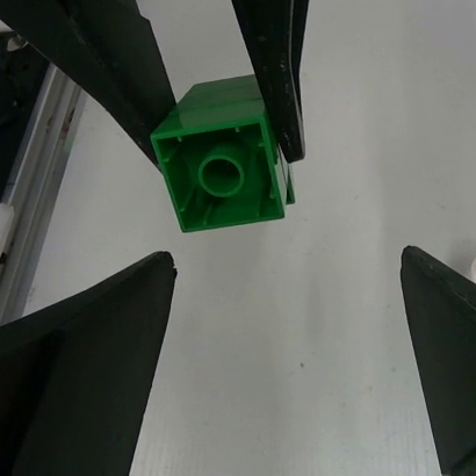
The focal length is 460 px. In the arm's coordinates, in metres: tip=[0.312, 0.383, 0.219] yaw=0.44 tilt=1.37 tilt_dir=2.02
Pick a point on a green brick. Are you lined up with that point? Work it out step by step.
Green brick: at (224, 167)
Going straight down, the gripper lands at: (302, 360)
Error right in the image: about -0.018 m
Error up in the image: about 0.023 m
Image right, in the arm's axes = (cos(yaw), sin(yaw)) = (cos(0.44), sin(0.44)) = (0.905, 0.426)
Image up, in the arm's axes = (-sin(yaw), cos(yaw)) = (-0.426, 0.905)
Move = error right * image right + error up * image up = -0.018 * (0.905, 0.426) + 0.023 * (-0.426, 0.905) = (-0.026, 0.013) m
Goal = tip + move = (0.312, 0.383) + (-0.026, 0.013) = (0.286, 0.396) m
Distance to move = sqrt((-0.026)^2 + 0.013^2) = 0.029 m
Lined up (within 0.02 m)? 0.029 >= 0.02, so no
